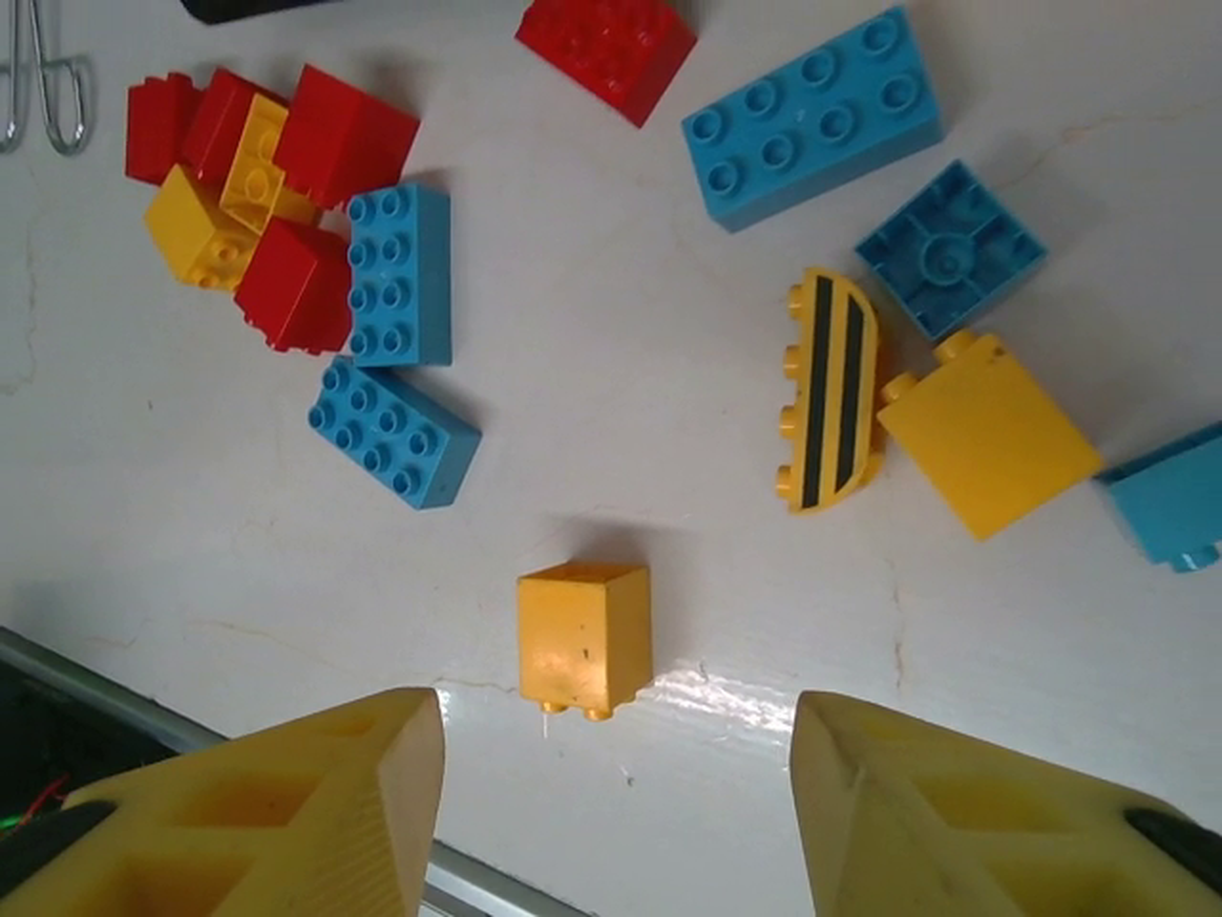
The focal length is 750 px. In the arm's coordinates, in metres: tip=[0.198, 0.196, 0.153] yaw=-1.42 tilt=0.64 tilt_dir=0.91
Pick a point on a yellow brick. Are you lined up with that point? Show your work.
Yellow brick: pixel (583, 612)
Going straight down, the gripper lands at: (833, 567)
Offset right in the image ≈ -0.066 m
Offset up in the image ≈ -0.014 m
Image right, in the arm's axes = (cos(yaw), sin(yaw)) = (cos(-1.42), sin(-1.42)) = (0.150, -0.989)
Image up, in the arm's axes = (-sin(yaw), cos(yaw)) = (0.989, 0.150)
Move = offset right × image right + offset up × image up = -0.066 × (0.150, -0.989) + (-0.014) × (0.989, 0.150) = (-0.024, 0.063) m
Target = tip + move = (0.198, 0.196) + (-0.024, 0.063) = (0.174, 0.259) m
Length of the move = √((-0.024)² + 0.063²) = 0.067 m
Lined up (within 0.02 m)? 0.067 ≥ 0.02, so no
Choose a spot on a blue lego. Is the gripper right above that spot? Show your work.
Blue lego: pixel (1165, 491)
Going straight down, the gripper lands at: (833, 567)
Offset right in the image ≈ 0.075 m
Offset up in the image ≈ 0.027 m
Image right, in the arm's axes = (cos(yaw), sin(yaw)) = (cos(-1.42), sin(-1.42)) = (0.150, -0.989)
Image up, in the arm's axes = (-sin(yaw), cos(yaw)) = (0.989, 0.150)
Move = offset right × image right + offset up × image up = 0.075 × (0.150, -0.989) + 0.027 × (0.989, 0.150) = (0.038, -0.070) m
Target = tip + move = (0.198, 0.196) + (0.038, -0.070) = (0.236, 0.126) m
Length of the move = √(0.038² + (-0.070)²) = 0.080 m
Lined up (within 0.02 m)? 0.080 ≥ 0.02, so no
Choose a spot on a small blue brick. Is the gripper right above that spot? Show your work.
Small blue brick: pixel (371, 415)
Going straight down, the gripper lands at: (833, 567)
Offset right in the image ≈ -0.162 m
Offset up in the image ≈ 0.046 m
Image right, in the arm's axes = (cos(yaw), sin(yaw)) = (cos(-1.42), sin(-1.42)) = (0.150, -0.989)
Image up, in the arm's axes = (-sin(yaw), cos(yaw)) = (0.989, 0.150)
Move = offset right × image right + offset up × image up = -0.162 × (0.150, -0.989) + 0.046 × (0.989, 0.150) = (0.021, 0.167) m
Target = tip + move = (0.198, 0.196) + (0.021, 0.167) = (0.219, 0.363) m
Length of the move = √(0.021² + 0.167²) = 0.168 m
Lined up (within 0.02 m)? 0.168 ≥ 0.02, so no
